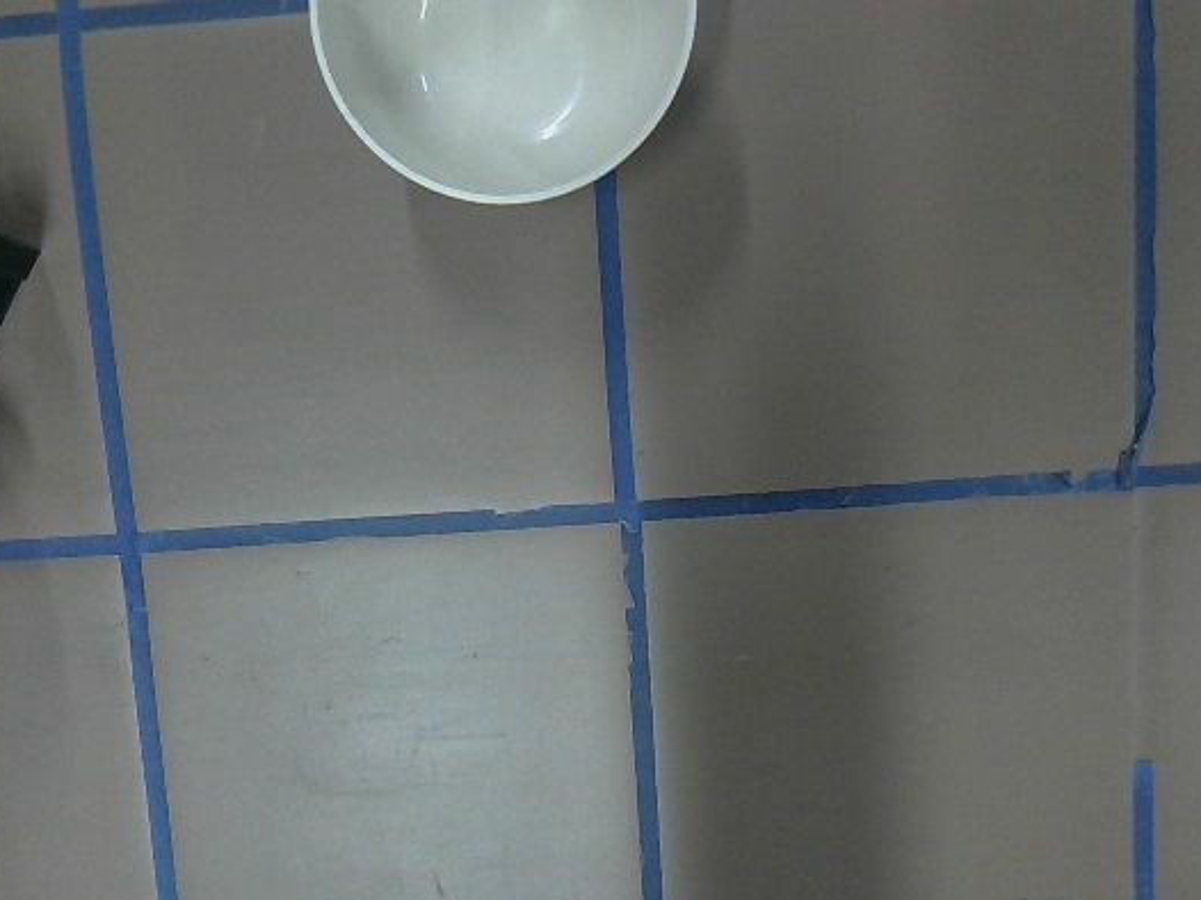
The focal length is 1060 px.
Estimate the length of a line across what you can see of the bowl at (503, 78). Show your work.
True size ≈ 13.4 cm
Edge pixels: (334, 102), (672, 102)
Apparent size = 672 - 334 = 338 px
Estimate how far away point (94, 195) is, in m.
0.487
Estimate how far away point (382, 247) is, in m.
0.487
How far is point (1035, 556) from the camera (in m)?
0.498
